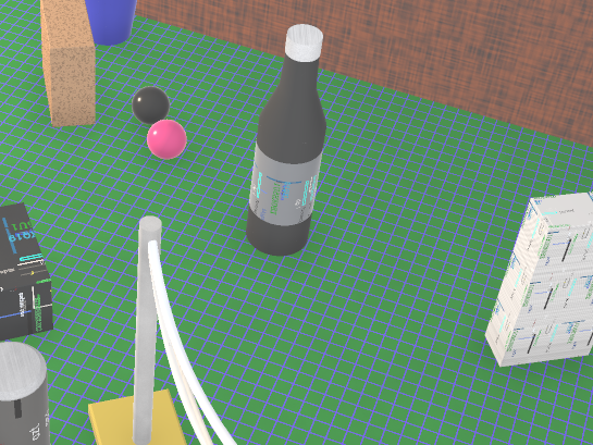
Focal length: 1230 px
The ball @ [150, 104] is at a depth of 4 ft.
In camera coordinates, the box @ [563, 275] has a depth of 3 ft.
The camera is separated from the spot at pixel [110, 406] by 3 ft.
